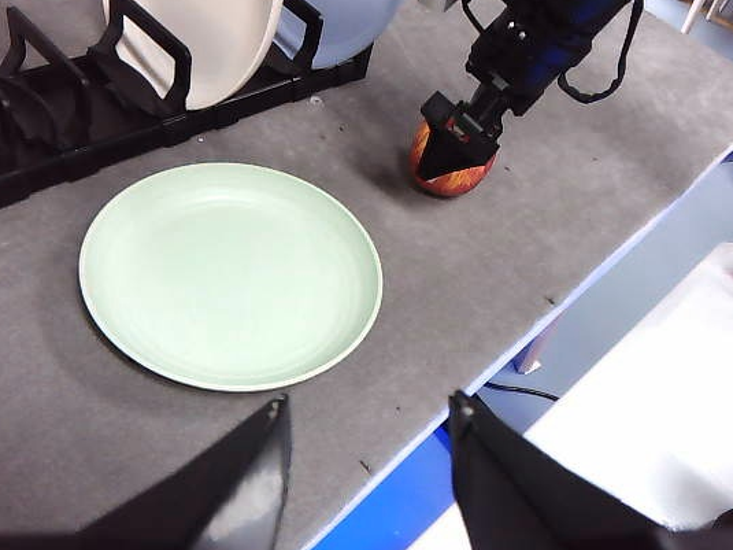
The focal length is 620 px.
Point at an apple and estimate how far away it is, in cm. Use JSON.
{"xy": [452, 184], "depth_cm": 53.5}
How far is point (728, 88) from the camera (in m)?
0.83
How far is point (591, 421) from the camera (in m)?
0.45
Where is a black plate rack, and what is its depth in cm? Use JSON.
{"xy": [26, 136], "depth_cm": 45.9}
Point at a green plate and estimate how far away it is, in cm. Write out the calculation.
Location: (228, 273)
Endpoints: (80, 277), (381, 277)
Size in pixels = 381 - 80 = 301 px
Actual size ~ 19.9 cm
Distance from the camera = focal length * actual size / size in pixels = 620 * 19.9 / 301 = 41.0 cm
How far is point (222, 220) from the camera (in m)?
0.47
